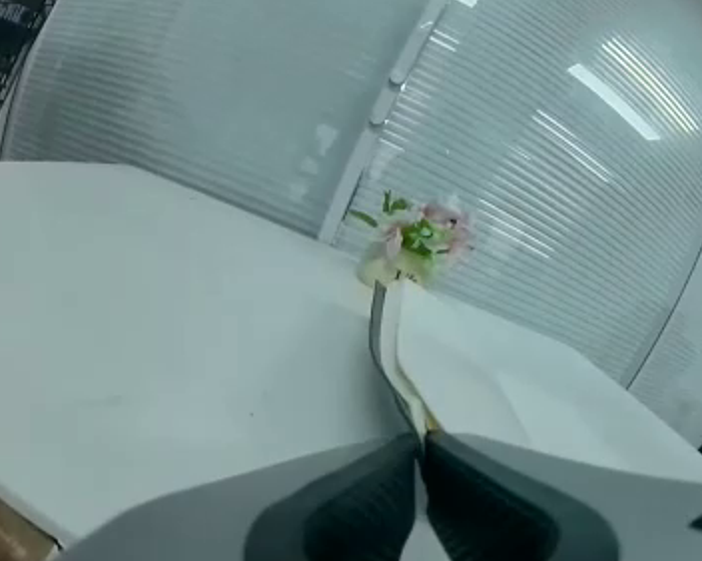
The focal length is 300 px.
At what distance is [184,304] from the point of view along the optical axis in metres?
0.254

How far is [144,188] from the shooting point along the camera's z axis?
0.491m

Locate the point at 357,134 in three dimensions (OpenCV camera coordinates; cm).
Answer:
(0.7, -30.7, 60.3)

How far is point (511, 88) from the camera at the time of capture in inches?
21.45

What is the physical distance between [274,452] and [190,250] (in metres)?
0.282

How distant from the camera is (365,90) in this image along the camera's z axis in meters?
0.578

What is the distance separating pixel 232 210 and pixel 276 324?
15.22 inches

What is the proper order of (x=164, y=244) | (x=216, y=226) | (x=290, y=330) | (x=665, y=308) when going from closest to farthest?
(x=290, y=330) → (x=164, y=244) → (x=216, y=226) → (x=665, y=308)

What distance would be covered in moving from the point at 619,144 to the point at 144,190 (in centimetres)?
105.4

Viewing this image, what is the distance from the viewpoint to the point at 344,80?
1.893 ft

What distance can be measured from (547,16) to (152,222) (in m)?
0.912

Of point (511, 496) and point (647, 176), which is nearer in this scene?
point (511, 496)

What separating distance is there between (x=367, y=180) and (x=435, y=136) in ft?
0.576

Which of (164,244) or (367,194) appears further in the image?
(367,194)

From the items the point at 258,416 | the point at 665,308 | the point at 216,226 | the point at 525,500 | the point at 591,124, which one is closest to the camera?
the point at 525,500

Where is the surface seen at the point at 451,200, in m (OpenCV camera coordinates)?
(0.148, -0.122, 0.424)

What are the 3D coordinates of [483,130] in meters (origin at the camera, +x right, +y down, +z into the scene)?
(0.281, -0.336, 0.578)

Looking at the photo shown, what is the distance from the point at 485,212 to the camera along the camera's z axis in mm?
622

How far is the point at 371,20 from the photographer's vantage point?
1.754ft

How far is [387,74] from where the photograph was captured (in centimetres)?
56.5

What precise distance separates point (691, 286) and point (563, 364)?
0.706 meters

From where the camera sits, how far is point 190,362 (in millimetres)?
197

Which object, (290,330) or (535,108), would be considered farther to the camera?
(535,108)
